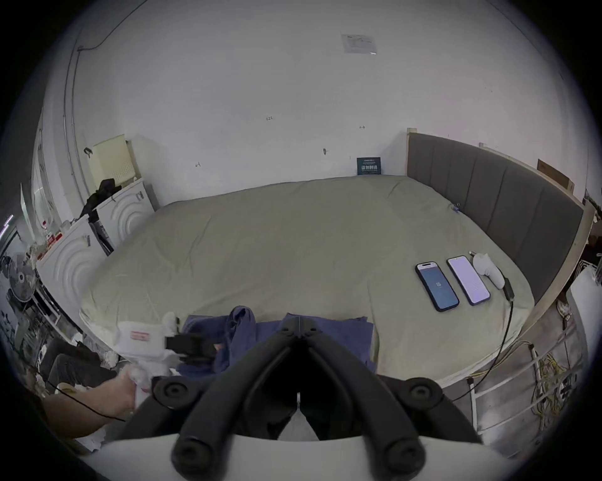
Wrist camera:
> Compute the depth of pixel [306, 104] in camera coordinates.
36.5 in
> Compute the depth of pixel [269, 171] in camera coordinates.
47.2 in
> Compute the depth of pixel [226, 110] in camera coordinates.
37.1 in
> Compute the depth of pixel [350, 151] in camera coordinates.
43.0 in
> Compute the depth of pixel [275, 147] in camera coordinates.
43.4 in
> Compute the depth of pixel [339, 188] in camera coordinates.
37.1 in
